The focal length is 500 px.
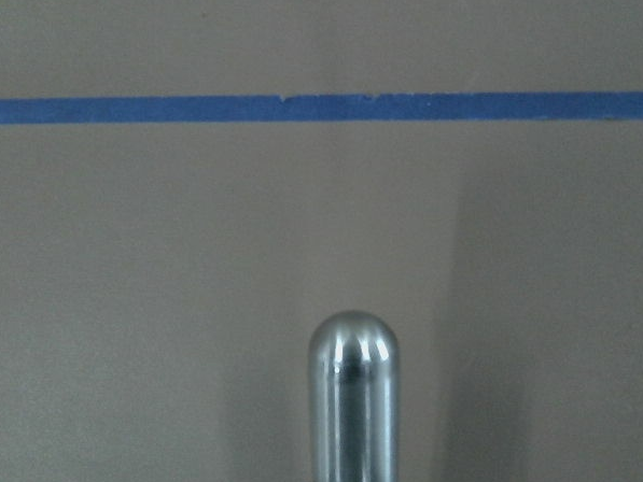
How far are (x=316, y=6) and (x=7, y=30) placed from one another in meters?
0.119

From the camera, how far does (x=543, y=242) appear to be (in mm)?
189

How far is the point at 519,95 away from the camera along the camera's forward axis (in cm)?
18.1

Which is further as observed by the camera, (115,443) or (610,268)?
(115,443)

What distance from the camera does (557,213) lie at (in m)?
0.187

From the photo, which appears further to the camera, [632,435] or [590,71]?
[632,435]

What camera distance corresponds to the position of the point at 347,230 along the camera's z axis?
0.638 feet

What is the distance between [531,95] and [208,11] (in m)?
0.121

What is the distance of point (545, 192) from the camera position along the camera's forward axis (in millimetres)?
186

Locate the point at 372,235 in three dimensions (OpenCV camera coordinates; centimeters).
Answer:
(2.0, -0.2, 19.4)

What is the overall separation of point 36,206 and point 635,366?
247 mm

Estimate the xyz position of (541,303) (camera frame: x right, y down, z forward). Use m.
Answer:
(0.085, 0.024, 0.193)

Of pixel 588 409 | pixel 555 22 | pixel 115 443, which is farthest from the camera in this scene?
pixel 115 443

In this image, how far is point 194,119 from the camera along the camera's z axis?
7.56 inches

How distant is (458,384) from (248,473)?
0.098 m

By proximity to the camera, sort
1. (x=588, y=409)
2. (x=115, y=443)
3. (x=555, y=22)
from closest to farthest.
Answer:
1. (x=555, y=22)
2. (x=588, y=409)
3. (x=115, y=443)

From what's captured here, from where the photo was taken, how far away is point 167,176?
0.197 metres

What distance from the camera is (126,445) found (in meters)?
0.219

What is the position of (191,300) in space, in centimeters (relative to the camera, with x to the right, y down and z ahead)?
(-5.3, 2.5, 20.5)

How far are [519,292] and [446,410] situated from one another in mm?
57

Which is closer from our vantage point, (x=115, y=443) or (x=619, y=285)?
(x=619, y=285)

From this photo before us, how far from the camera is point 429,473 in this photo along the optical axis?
0.209m
